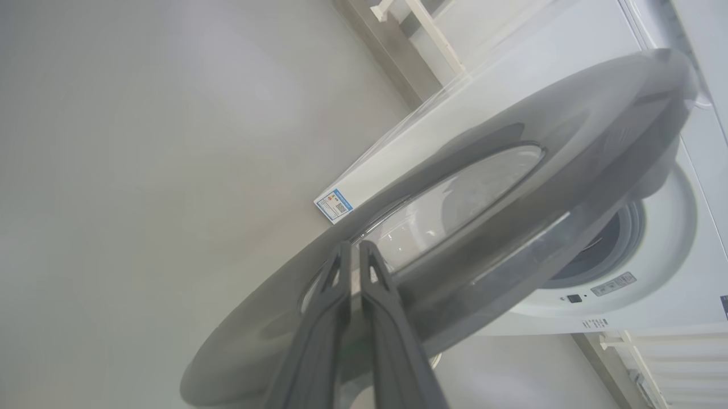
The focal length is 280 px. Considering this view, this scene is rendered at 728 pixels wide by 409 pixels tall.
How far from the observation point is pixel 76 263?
453mm

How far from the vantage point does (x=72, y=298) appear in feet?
1.43

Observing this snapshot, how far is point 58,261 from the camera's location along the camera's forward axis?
1.463 ft
